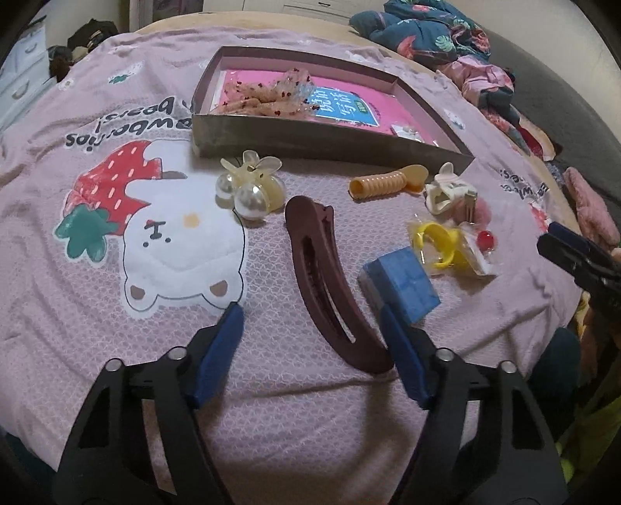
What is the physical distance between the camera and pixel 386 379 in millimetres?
113

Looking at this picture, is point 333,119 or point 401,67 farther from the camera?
point 401,67

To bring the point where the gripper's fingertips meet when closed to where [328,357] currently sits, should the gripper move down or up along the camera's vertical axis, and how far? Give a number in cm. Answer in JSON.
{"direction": "down", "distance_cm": 2.1}

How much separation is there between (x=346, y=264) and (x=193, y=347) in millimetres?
99

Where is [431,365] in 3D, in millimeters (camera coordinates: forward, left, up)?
(69, -43, -41)

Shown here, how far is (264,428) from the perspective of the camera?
0.288ft

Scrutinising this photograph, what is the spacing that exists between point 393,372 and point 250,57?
39.9cm

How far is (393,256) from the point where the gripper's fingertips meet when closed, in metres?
0.057

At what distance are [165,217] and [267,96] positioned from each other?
0.148m

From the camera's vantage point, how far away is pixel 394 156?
0.204 meters

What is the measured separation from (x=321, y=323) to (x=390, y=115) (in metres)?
0.304

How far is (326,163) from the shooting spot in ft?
0.644

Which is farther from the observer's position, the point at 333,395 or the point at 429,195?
the point at 429,195

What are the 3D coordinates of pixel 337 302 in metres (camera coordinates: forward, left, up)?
(0.118, -0.014, -0.028)

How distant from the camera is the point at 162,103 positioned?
18.1cm

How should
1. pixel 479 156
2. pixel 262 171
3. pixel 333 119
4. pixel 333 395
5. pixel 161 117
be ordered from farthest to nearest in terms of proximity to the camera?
pixel 479 156 > pixel 333 119 > pixel 161 117 > pixel 262 171 > pixel 333 395

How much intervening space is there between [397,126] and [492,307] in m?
0.237

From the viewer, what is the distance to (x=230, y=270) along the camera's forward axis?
12.4 centimetres

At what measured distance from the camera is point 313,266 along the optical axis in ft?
0.428

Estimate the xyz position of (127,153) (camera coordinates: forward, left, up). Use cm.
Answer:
(14.9, 15.7, 8.1)

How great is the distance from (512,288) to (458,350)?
0.119 metres

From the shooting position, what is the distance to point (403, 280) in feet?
0.404

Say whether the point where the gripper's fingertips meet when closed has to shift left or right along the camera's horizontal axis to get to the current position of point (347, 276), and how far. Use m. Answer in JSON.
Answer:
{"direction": "right", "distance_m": 0.023}

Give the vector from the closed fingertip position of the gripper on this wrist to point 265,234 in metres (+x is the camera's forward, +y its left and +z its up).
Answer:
(0.012, 0.027, 0.043)

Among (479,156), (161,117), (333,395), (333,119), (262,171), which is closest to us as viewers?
(333,395)

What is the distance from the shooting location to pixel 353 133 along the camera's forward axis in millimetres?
173

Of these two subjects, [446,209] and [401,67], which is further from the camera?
[401,67]
